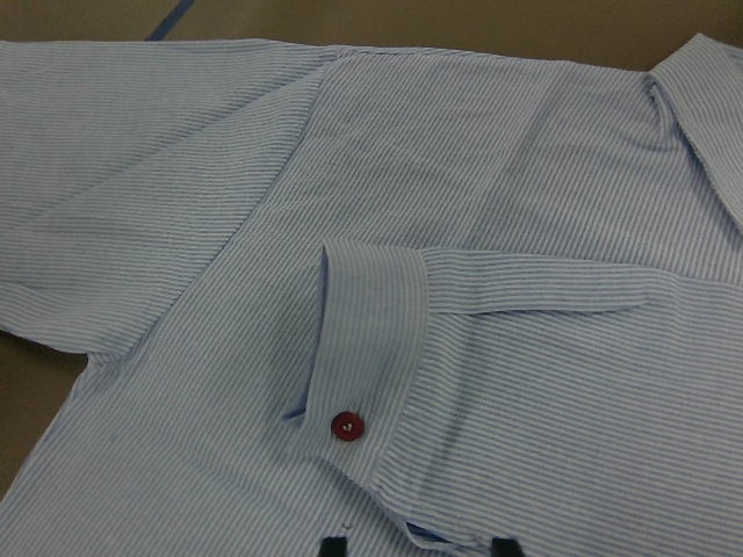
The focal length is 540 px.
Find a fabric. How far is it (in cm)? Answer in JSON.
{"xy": [478, 252], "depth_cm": 26.2}
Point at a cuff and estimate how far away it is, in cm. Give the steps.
Position in the image: (373, 289)
Edge pixels: (334, 464), (384, 246)
Size in pixels = √((384 - 334)² + (464 - 246)²) = 224 px
Actual size ≈ 9.8 cm
Depth = focal length × actual size / size in pixels = 540 × 9.8 / 224 = 23.6 cm
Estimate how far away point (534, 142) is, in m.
0.28
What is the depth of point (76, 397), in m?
0.25
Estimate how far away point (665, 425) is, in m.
0.22
